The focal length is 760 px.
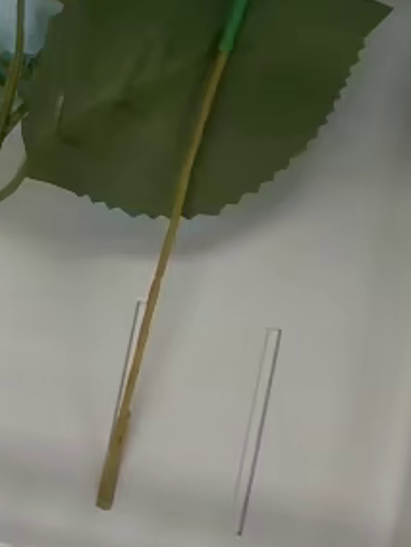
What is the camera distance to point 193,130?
0.235 meters

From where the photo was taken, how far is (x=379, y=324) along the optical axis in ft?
0.877

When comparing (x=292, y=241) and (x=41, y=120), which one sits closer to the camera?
(x=41, y=120)

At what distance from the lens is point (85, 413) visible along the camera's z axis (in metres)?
0.268

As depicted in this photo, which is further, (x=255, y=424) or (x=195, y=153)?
(x=255, y=424)

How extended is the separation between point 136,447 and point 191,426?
0.069ft

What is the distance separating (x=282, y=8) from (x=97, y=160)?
7.2 centimetres

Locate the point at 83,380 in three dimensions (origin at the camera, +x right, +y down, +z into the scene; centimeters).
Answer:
(-4.3, 3.8, 26.9)

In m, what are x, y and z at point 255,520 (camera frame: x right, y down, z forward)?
(0.017, 0.087, 0.266)

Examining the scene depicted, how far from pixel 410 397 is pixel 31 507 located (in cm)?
13.9

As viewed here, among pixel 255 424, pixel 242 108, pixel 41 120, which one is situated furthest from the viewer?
pixel 255 424

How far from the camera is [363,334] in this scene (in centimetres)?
26.7

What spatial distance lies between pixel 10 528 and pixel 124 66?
165 mm

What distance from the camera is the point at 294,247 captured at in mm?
269

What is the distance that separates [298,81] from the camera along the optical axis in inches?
9.35

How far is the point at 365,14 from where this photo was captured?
0.232m

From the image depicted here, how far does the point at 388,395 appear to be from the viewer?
0.874ft

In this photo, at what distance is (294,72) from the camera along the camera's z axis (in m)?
0.236

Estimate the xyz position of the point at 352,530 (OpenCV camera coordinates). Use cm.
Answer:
(5.1, 9.0, 26.5)

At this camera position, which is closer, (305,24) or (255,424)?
(305,24)

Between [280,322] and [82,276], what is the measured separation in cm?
7.2

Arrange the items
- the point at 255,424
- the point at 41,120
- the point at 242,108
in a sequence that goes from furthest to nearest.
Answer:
the point at 255,424
the point at 242,108
the point at 41,120

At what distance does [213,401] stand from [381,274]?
0.244 ft
